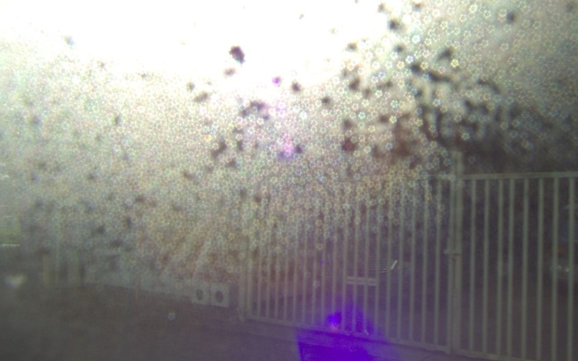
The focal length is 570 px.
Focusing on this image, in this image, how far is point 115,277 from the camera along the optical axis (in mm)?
9999

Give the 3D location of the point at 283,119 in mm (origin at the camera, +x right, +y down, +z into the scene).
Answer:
(-151, -1639, 16130)

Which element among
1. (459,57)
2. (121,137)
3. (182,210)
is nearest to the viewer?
(459,57)

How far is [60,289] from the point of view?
9.91 m

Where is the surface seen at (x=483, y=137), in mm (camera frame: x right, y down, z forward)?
(6737, -1427, 19639)

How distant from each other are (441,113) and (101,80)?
1014 centimetres

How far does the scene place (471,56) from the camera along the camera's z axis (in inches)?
232

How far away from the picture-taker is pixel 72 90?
36.1ft

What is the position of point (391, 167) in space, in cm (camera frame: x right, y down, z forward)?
(389, -47, 2159)

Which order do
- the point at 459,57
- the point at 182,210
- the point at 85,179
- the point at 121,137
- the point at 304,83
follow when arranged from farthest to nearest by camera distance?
the point at 304,83, the point at 182,210, the point at 121,137, the point at 85,179, the point at 459,57

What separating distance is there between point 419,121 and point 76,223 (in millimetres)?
11241

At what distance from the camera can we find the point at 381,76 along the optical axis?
14.5 m

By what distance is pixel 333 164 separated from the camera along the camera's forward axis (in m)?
18.4

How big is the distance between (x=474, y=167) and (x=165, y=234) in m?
6.33

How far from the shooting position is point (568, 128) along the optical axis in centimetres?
1755

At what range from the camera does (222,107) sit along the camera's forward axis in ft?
46.6

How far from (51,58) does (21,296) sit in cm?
392

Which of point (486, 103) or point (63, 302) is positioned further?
point (486, 103)

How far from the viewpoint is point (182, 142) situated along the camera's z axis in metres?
13.2

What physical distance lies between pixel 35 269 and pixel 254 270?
4630 mm

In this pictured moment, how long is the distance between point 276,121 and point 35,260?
7869 mm

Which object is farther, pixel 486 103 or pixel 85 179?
pixel 486 103

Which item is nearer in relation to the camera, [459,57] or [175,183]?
[459,57]
